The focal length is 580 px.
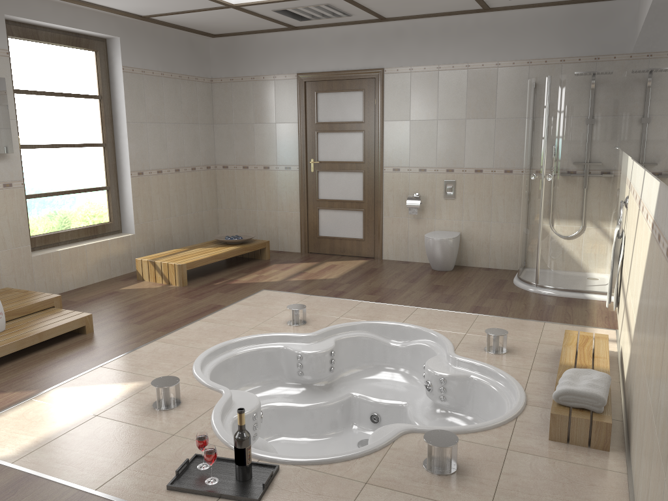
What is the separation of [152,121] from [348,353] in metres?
3.63

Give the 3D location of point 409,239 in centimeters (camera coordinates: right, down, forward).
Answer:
(86, -13, 654)

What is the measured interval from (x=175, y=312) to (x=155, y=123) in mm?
2583

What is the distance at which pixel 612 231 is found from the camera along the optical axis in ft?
16.0

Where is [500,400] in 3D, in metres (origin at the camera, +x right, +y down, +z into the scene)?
(0.96, 0.87, 3.35)

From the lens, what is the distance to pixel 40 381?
11.3 ft

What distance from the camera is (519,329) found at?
4.28 m

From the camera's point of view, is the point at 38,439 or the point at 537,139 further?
the point at 537,139

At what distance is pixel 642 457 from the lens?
2.12m

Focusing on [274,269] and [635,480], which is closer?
[635,480]

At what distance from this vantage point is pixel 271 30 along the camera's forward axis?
6.51 meters

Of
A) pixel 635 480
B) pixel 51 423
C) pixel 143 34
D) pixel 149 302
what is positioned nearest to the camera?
pixel 635 480

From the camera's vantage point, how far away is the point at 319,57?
6596mm

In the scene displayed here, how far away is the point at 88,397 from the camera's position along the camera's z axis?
3.22 metres

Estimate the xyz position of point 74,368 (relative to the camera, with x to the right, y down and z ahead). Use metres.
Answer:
(-1.62, 0.74, 3.62)

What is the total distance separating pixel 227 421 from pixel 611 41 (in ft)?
15.9

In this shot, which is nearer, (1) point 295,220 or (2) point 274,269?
(2) point 274,269

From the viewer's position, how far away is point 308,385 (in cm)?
413

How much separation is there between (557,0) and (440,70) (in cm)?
128

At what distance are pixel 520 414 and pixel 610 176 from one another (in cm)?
270

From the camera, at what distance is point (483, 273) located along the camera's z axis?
6020 mm

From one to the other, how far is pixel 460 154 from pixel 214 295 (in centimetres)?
294

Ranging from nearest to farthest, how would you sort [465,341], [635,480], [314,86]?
[635,480]
[465,341]
[314,86]
